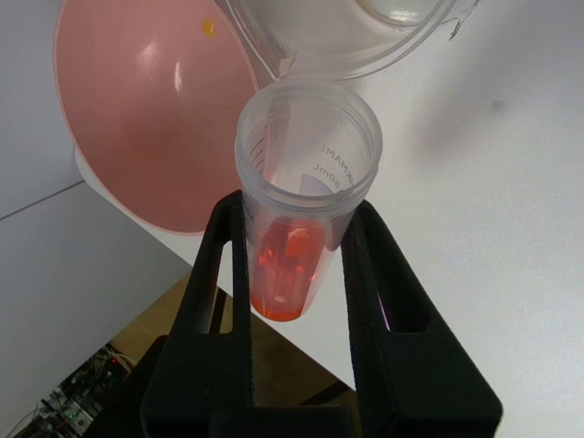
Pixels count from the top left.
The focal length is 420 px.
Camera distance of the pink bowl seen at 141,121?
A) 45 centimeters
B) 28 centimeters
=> B
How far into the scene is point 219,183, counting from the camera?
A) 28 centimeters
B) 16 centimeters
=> A
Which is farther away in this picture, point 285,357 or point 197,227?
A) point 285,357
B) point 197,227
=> A
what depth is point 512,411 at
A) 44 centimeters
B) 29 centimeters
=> B
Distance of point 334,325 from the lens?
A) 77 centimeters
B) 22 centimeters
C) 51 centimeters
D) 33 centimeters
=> D
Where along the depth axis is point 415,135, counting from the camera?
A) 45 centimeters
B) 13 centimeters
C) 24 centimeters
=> C
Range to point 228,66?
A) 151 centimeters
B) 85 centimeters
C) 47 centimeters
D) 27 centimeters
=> D
